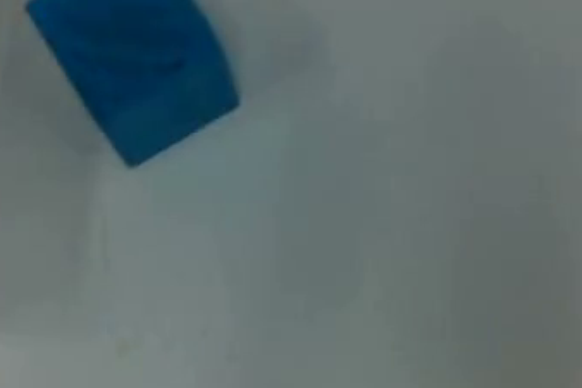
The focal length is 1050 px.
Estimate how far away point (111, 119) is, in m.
0.352
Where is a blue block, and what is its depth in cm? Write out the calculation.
Pixel: (133, 42)
Opposite edges: (76, 88), (201, 12)
Apparent size = √((201 - 76)² + (88 - 12)²) = 146 px
Actual size ≈ 4.8 cm
Depth = focal length × actual size / apparent size = 1050 × 4.8 / 146 = 34.5 cm
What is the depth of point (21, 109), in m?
0.401
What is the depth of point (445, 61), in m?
0.393
